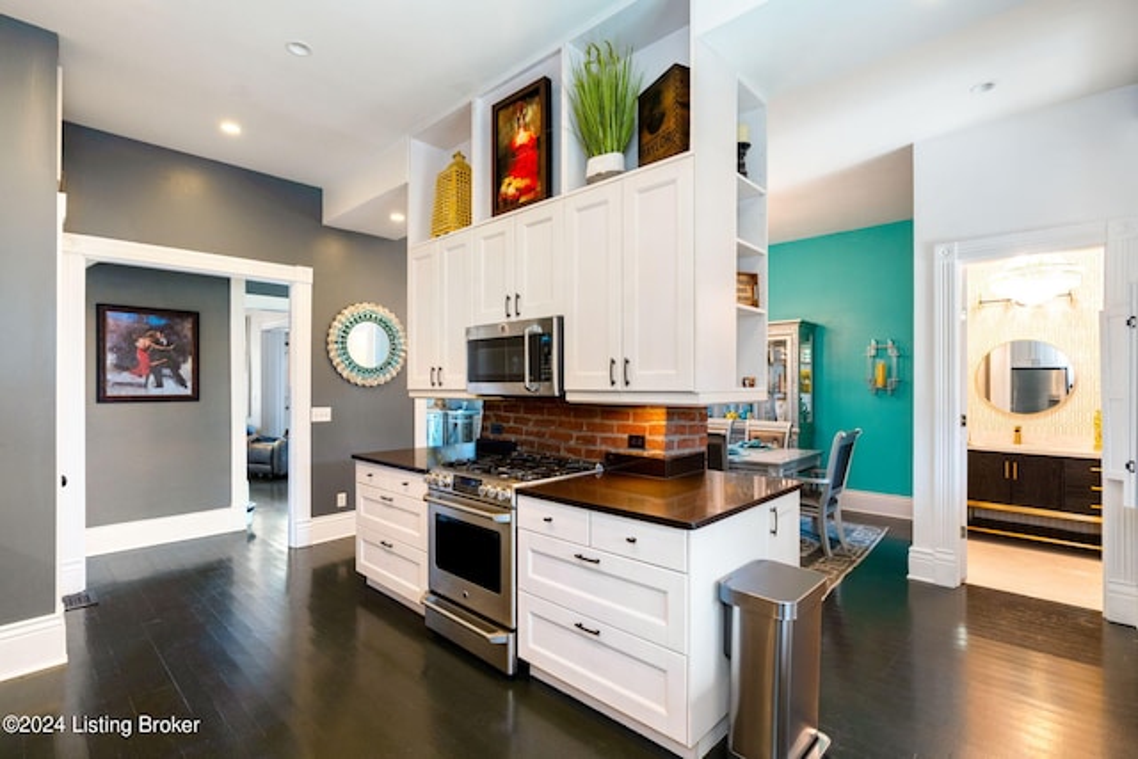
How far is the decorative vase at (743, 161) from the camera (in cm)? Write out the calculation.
Edges: (744, 141), (742, 175)
True span ~ 17.8 cm
Apparent span = sqrt((744 - 742)**2 + (175 - 141)**2) = 34 px
Focal length ~ 540 px
Depth = focal length * true span / apparent span = 540 * 17.8 / 34 = 282.7 cm
